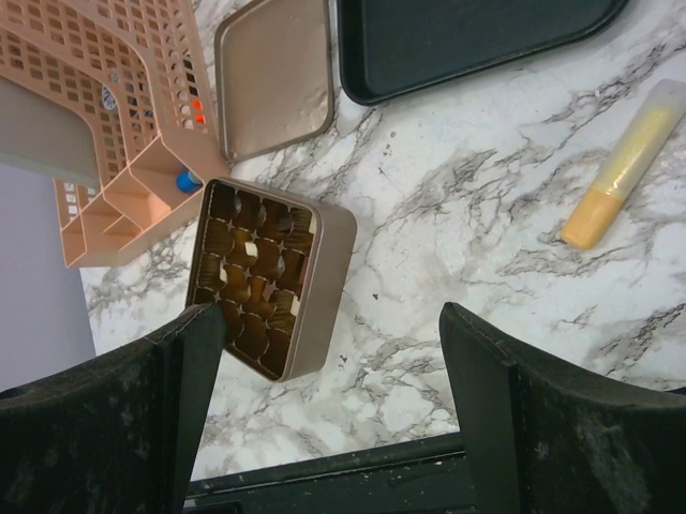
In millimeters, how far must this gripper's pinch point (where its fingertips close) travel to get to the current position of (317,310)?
270

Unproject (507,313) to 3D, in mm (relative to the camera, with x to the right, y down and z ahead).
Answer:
(131, 43, 340)

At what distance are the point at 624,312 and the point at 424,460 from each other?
0.708 feet

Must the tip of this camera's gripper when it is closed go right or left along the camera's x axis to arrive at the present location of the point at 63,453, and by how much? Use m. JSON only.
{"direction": "left", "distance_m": 0.039}

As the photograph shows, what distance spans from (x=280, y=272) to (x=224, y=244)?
0.09 meters

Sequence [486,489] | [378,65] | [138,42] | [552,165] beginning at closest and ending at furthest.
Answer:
[486,489] < [552,165] < [378,65] < [138,42]

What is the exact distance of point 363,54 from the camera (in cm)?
41.6

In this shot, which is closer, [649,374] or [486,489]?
[486,489]

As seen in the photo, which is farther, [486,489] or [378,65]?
[378,65]

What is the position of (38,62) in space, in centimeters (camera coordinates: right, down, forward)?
(-42.3, -27.1, 56.9)

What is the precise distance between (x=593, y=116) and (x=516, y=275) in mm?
129

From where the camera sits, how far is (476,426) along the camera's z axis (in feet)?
0.35

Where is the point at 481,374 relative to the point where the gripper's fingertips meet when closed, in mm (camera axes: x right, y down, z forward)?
(39, 9, -46)

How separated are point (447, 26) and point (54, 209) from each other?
908 mm

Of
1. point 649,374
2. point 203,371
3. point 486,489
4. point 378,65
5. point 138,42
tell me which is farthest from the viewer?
point 138,42

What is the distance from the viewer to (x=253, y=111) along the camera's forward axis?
0.52 m

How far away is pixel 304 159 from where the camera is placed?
47.1 cm

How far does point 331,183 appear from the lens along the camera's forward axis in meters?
0.45

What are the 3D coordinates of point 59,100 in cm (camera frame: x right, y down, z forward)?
(-39.8, -22.2, 57.5)

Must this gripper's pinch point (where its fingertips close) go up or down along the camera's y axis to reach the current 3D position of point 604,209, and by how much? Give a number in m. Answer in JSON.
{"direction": "up", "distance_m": 0.054}

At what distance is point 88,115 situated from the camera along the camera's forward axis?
60.0cm

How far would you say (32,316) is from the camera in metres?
0.80

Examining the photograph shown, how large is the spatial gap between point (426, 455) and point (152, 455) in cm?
34.3

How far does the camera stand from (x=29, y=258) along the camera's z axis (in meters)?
0.83

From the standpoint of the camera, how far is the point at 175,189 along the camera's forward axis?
575mm

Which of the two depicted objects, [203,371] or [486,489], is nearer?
[486,489]

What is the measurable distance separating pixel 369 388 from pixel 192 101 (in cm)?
42.4
